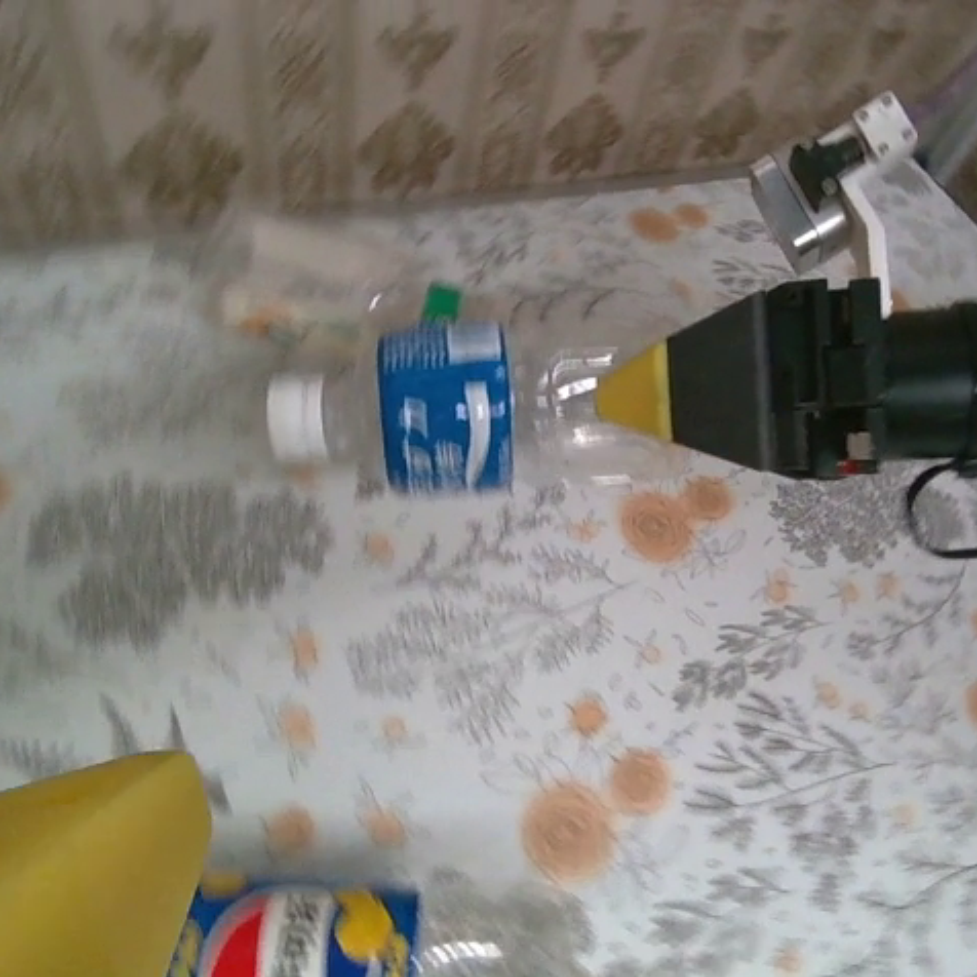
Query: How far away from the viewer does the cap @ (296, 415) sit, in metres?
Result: Roughly 0.29 m from the viewpoint.
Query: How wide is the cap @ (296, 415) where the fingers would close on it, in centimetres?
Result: 2 cm wide.
